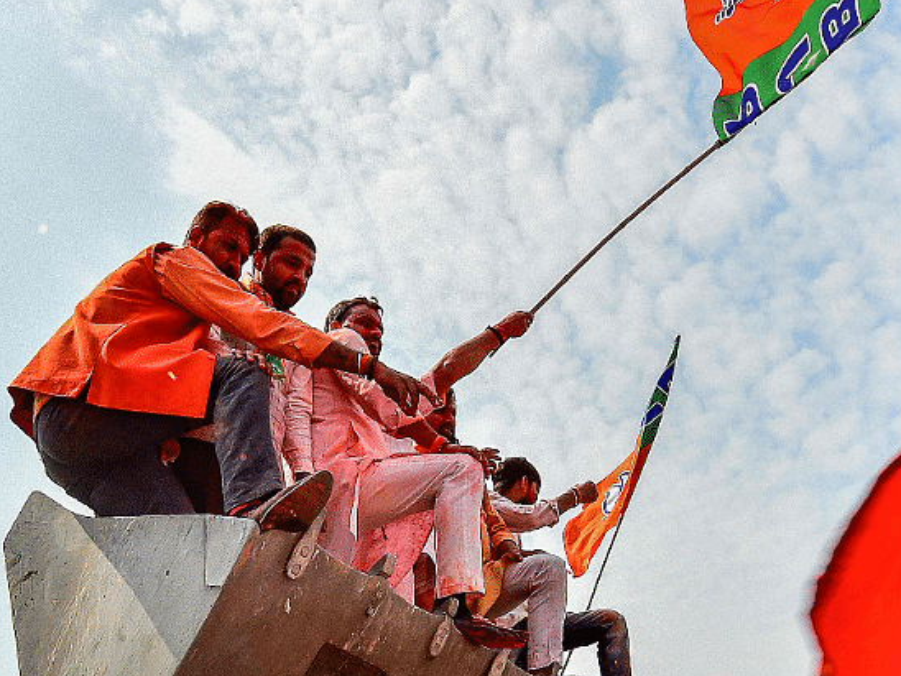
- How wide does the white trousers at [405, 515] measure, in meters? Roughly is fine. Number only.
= 0.4
